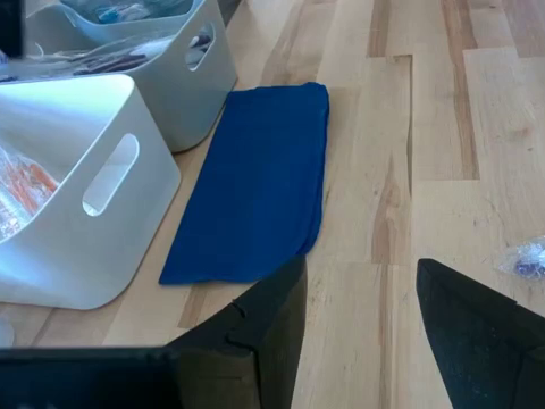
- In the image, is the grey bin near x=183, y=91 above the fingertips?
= yes
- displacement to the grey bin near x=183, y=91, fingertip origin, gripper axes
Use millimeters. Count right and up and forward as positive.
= -121, +44, +193
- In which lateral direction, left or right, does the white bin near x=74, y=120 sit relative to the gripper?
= left
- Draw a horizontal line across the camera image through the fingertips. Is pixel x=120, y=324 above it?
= no
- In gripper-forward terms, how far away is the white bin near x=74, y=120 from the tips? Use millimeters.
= 180
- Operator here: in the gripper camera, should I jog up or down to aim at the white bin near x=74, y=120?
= up
